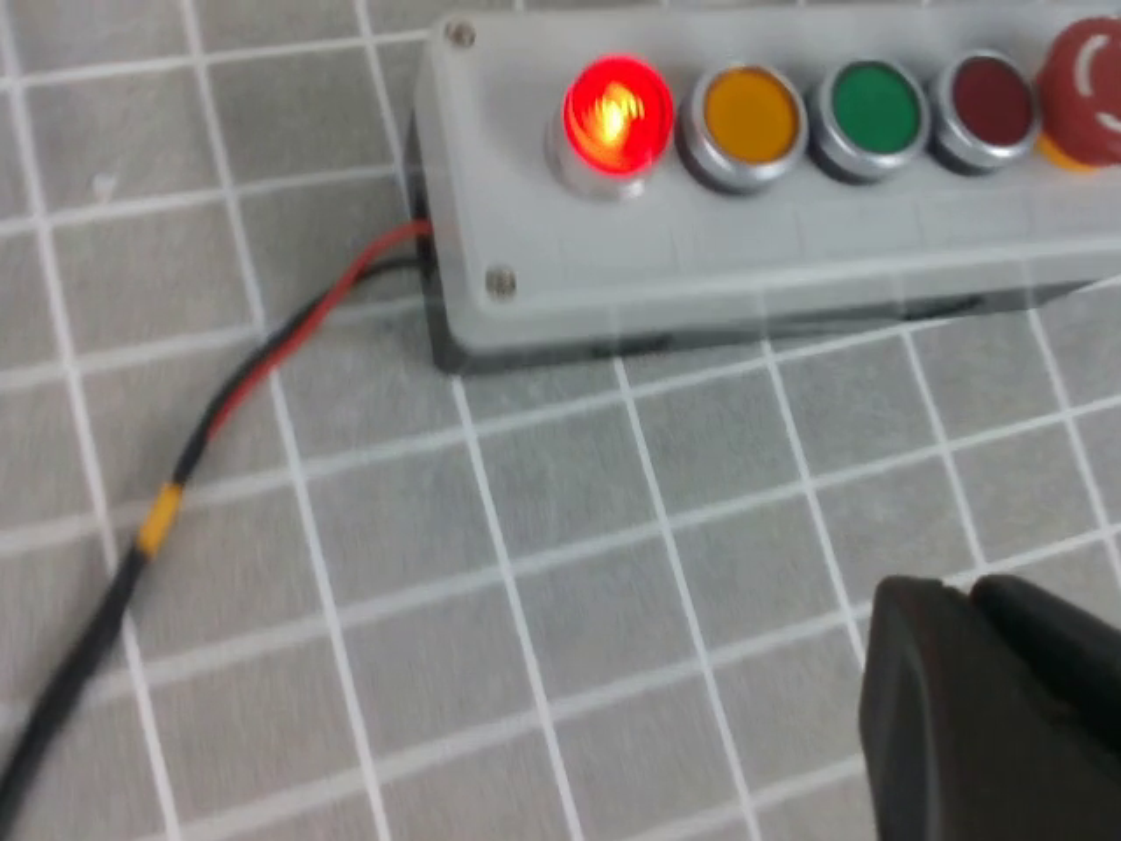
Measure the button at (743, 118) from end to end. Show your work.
Physical span ~ 3.0 cm
Endpoints: (743, 65), (743, 191)
Span in the image = 191 - 65 = 126 px
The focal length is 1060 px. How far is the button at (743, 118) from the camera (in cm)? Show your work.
Depth = focal length * physical span / span in the image = 1060 * 3.0 / 126 = 25.2 cm
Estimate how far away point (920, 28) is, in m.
0.277
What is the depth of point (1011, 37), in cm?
28.3
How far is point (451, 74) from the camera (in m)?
0.244
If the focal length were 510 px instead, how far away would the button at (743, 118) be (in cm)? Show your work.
Depth = focal length * physical span / span in the image = 510 * 3.0 / 126 = 12.1 cm
